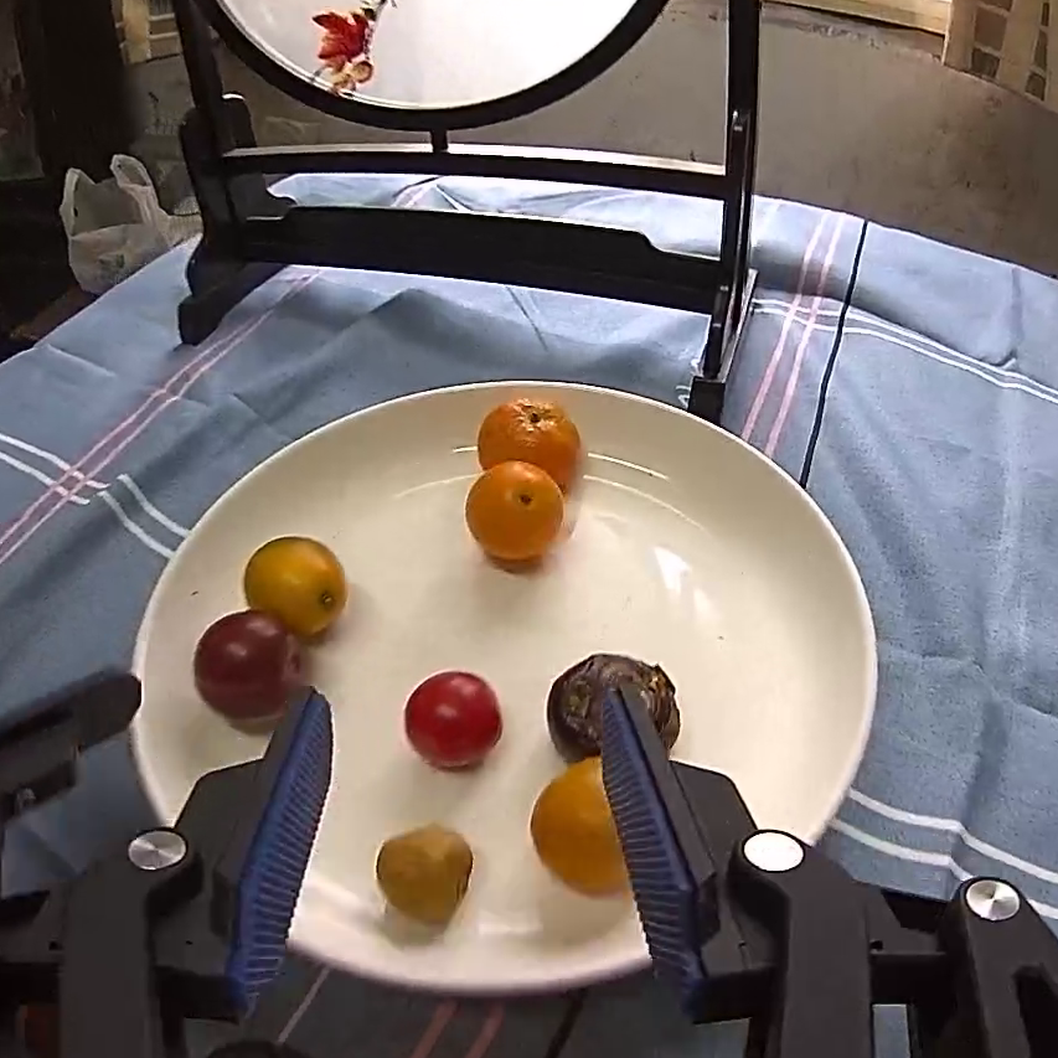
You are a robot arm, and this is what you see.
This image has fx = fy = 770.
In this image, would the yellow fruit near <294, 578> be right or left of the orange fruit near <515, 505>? left
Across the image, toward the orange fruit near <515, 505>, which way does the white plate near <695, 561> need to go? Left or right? left
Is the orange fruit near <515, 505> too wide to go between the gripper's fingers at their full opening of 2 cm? yep
